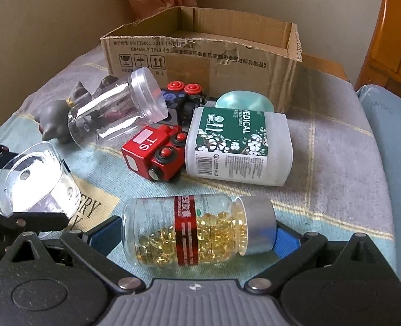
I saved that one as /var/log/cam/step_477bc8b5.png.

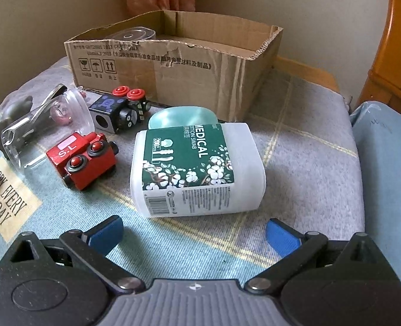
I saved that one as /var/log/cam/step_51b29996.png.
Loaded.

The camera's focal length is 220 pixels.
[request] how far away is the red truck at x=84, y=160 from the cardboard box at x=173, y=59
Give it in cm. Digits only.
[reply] 12.3
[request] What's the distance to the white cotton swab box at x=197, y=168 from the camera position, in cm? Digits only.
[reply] 13.1
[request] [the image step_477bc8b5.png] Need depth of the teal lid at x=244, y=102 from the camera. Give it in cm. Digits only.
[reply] 19.6
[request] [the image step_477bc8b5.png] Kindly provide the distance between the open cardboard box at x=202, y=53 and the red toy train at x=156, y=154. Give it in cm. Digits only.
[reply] 12.8
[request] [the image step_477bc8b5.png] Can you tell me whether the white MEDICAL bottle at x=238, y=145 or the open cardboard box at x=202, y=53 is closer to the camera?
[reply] white MEDICAL bottle
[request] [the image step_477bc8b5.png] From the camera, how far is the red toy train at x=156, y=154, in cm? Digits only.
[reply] 17.4
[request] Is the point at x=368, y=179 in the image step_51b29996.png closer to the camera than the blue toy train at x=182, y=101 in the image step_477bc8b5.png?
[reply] No.
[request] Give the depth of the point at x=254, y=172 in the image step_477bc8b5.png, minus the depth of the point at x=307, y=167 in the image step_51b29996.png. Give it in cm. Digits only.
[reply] -2.6
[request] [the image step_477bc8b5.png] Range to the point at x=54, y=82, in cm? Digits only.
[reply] 31.3
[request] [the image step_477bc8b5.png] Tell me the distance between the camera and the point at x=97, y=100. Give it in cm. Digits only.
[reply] 18.2
